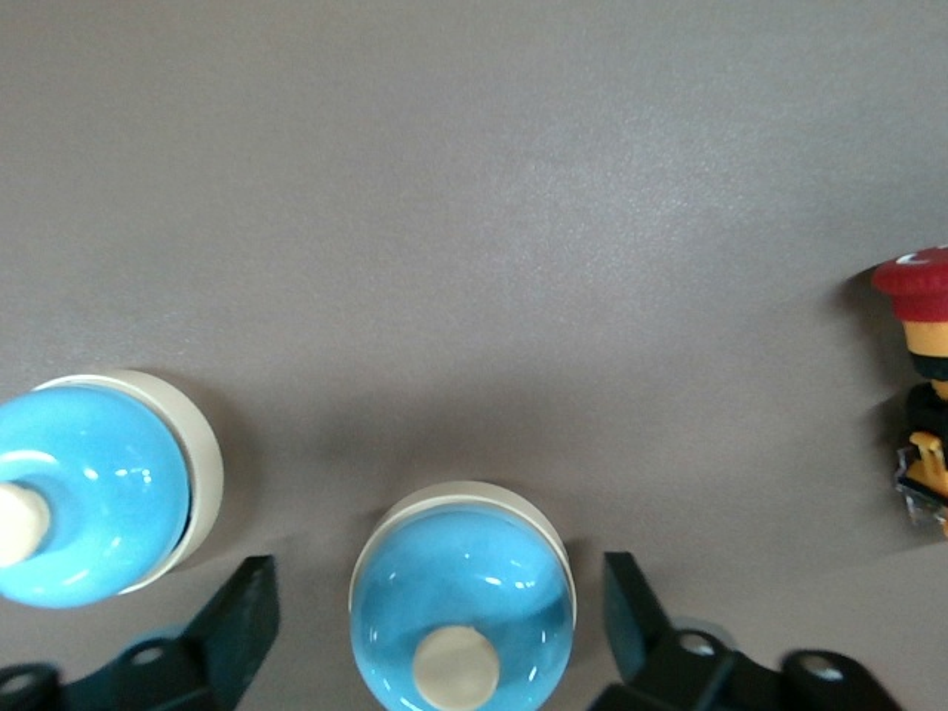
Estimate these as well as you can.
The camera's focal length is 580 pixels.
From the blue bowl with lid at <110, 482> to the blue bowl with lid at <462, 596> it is 9.1 centimetres.
